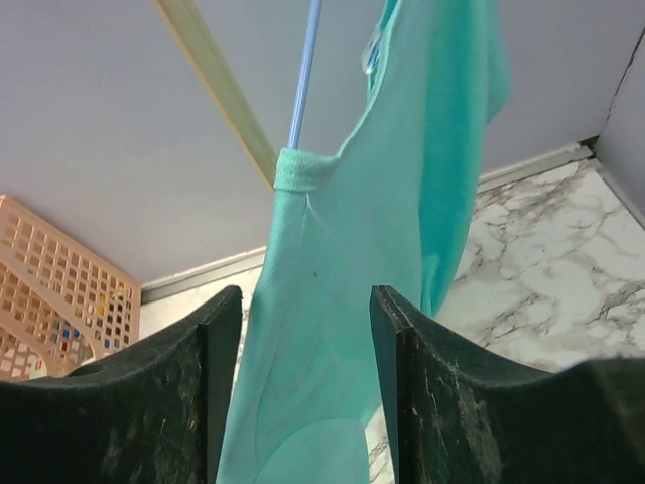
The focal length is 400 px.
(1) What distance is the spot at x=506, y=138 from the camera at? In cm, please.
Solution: 61.0 cm
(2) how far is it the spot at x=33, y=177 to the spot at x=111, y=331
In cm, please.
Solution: 24.9 cm
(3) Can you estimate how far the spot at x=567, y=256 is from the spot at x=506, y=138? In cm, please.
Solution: 19.9 cm
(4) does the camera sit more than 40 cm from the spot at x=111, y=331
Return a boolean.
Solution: true
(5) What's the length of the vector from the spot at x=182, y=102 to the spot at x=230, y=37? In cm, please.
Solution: 9.5 cm
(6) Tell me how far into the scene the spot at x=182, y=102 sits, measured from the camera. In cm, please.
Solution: 45.5 cm
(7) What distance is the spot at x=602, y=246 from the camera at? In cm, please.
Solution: 54.8 cm
